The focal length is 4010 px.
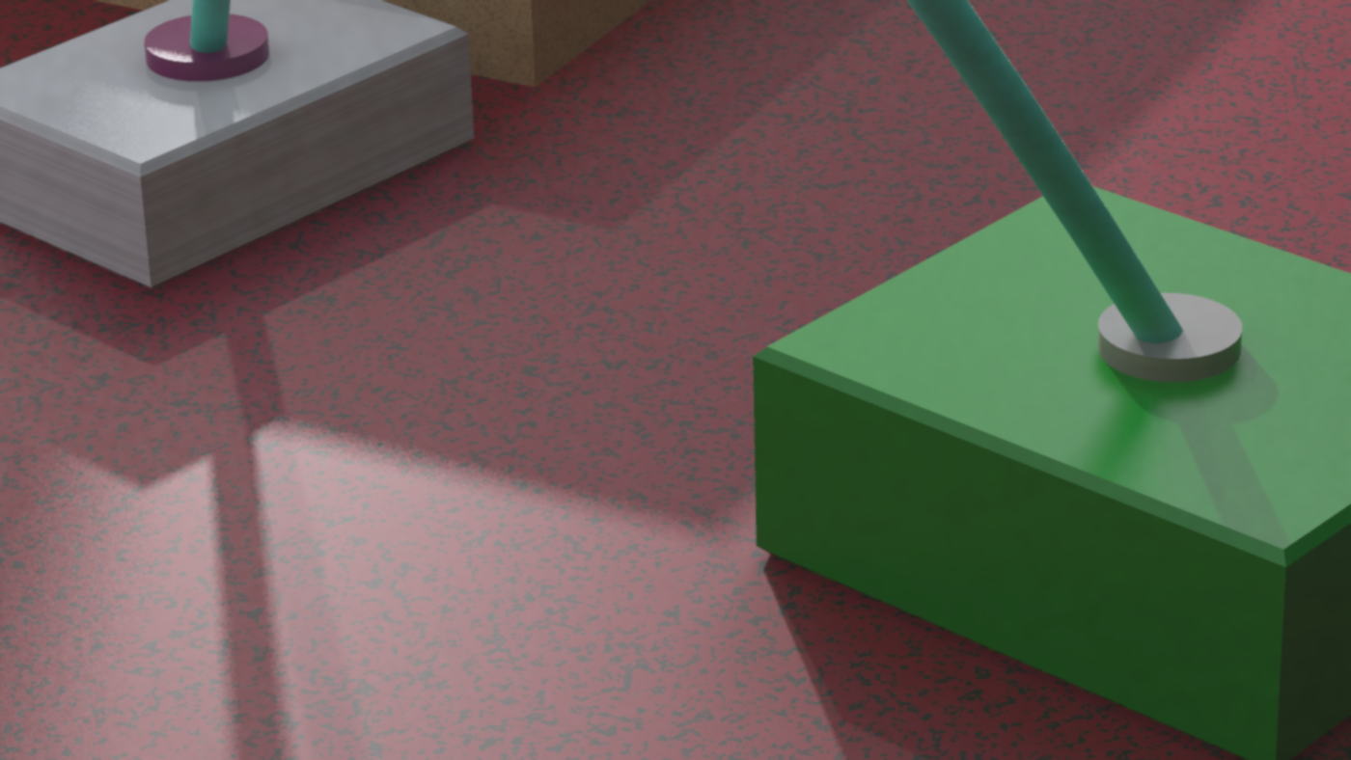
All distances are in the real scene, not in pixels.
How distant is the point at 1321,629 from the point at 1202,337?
0.235ft

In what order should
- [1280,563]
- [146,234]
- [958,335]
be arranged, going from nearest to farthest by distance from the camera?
[1280,563]
[958,335]
[146,234]

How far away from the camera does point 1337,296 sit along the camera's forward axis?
792 millimetres

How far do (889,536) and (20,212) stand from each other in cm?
26.2

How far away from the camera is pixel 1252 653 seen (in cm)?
71.9

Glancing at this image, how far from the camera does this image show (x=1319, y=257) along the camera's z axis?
912 millimetres

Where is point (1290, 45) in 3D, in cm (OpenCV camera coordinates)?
(15.6, -8.5, 101.8)

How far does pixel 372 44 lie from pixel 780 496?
0.214 metres

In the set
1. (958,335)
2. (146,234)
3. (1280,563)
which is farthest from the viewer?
(146,234)

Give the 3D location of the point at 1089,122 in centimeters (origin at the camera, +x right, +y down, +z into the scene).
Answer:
(10.1, -6.3, 98.1)

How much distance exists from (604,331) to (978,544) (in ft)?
0.514

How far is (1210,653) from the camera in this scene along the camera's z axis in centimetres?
72.6

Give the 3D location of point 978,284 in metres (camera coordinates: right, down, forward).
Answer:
(0.060, -0.019, 0.801)

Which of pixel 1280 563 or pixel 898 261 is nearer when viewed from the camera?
pixel 1280 563

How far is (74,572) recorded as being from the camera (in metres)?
0.802

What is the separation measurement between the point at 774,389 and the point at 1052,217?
83mm

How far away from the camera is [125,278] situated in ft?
3.012

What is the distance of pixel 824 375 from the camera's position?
30.33 inches

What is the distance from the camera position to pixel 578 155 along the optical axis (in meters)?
0.971

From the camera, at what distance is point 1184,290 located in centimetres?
79.6

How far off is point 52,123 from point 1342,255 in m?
0.296

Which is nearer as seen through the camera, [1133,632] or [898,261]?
[1133,632]

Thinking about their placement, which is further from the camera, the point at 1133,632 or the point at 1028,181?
the point at 1028,181
